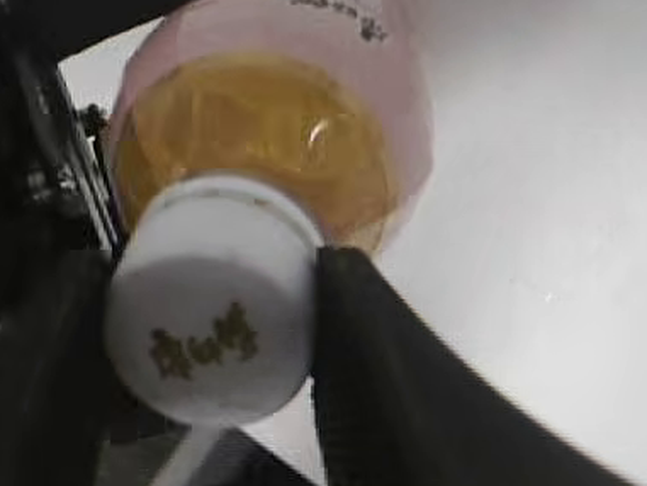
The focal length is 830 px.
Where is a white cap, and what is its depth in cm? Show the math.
Pixel: (211, 328)
Edges: (199, 423), (225, 175)
Apparent size = sqrt((225 - 199)^2 + (423 - 175)^2) = 249 px
Physical size ≈ 3.6 cm
Distance from the camera = focal length * physical size / apparent size = 830 * 3.6 / 249 = 12.0 cm
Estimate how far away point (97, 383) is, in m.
0.11
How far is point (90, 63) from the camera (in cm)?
40.2
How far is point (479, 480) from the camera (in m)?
0.07
